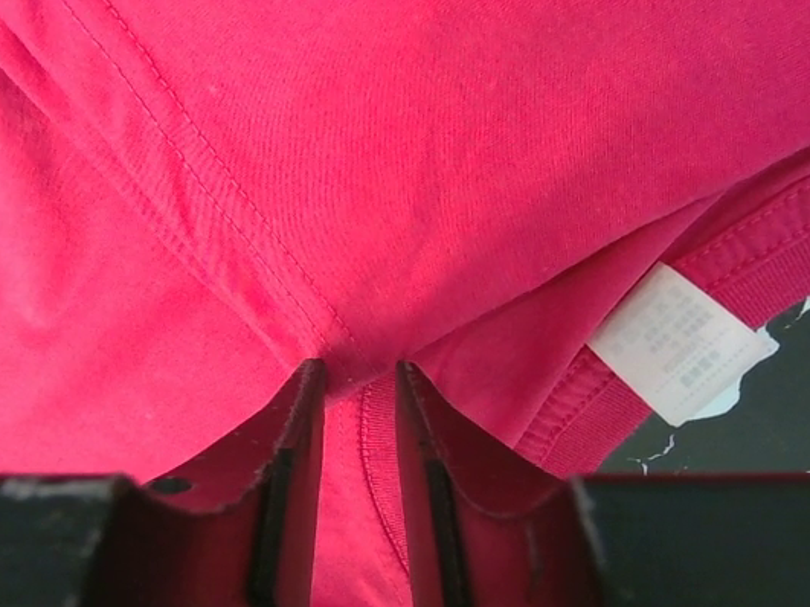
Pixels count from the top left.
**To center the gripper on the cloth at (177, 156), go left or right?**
Left.

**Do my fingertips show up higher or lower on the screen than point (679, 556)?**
Higher.

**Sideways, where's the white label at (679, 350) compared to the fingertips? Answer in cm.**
7.4 cm right.

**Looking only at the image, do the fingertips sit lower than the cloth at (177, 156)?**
Yes.

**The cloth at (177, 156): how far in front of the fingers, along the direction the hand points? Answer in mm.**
31 mm.

